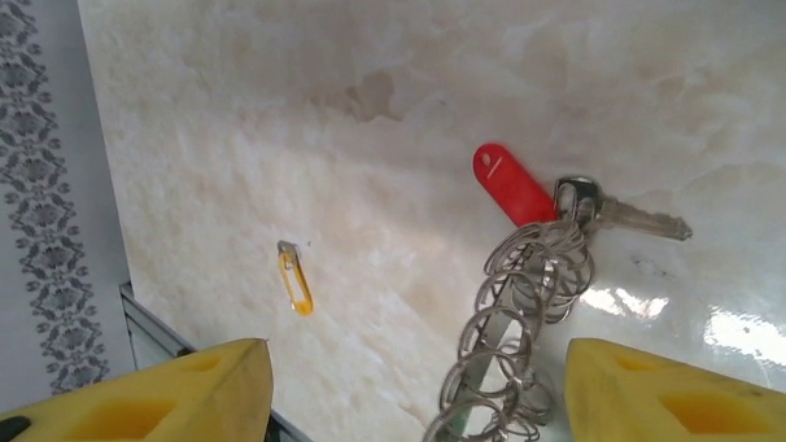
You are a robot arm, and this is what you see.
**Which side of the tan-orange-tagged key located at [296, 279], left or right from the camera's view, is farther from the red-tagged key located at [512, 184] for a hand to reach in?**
Left

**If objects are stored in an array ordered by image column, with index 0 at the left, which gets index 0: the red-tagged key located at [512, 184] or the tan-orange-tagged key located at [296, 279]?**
The tan-orange-tagged key

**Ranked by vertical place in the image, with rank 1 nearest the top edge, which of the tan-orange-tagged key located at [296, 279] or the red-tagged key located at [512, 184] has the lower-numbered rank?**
The red-tagged key

